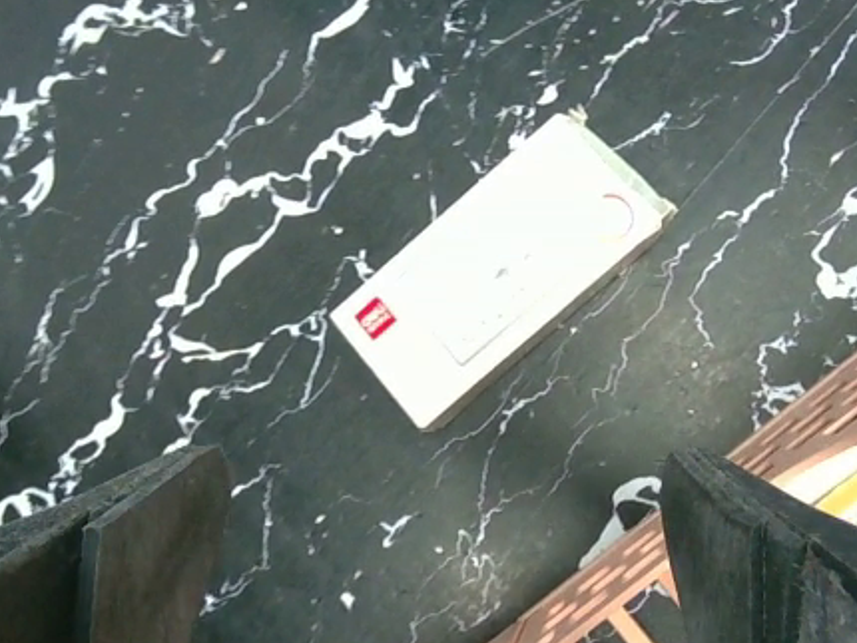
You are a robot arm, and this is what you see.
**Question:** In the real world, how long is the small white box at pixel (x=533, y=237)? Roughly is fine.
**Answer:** 114 mm

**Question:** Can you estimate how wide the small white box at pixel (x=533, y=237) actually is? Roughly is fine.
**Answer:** 56 mm

